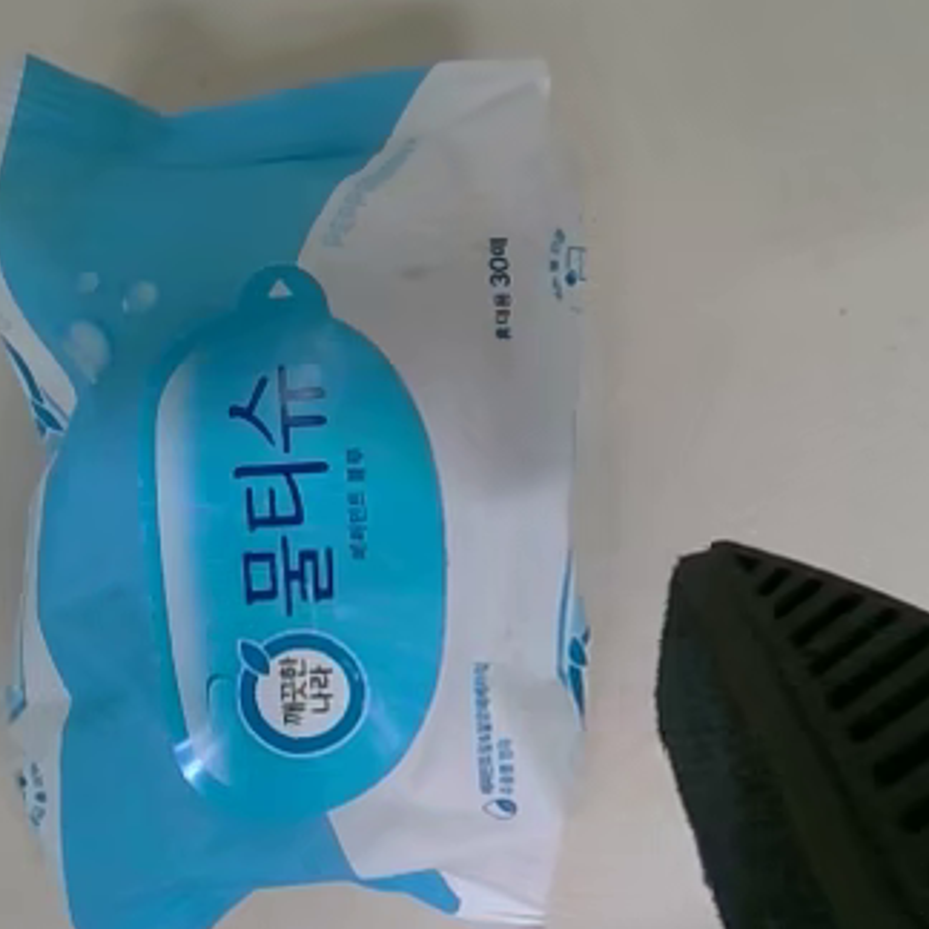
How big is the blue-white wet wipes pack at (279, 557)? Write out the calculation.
True size ≈ 11.7 cm
Endpoints: (277, 97), (282, 885)
Apparent size = √((282 − 277)² + (885 − 97)²) = 788 px
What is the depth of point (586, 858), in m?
0.219
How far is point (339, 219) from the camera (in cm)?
15.1
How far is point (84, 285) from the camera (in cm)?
14.9
